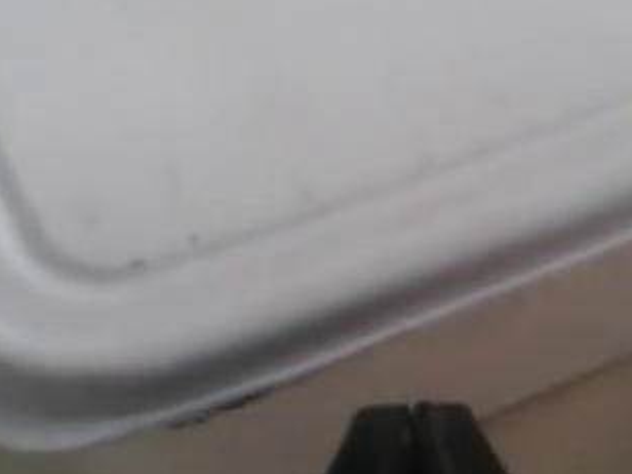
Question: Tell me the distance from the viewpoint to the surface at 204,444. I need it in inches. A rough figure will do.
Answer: 6 in.

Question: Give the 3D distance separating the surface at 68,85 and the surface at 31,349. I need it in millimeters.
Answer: 37 mm.

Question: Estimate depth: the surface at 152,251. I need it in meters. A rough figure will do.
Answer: 0.12 m.

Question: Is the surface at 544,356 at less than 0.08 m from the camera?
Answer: No.

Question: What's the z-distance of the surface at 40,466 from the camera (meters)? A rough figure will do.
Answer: 0.17 m.

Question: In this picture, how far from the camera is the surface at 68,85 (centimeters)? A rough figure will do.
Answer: 13 cm.

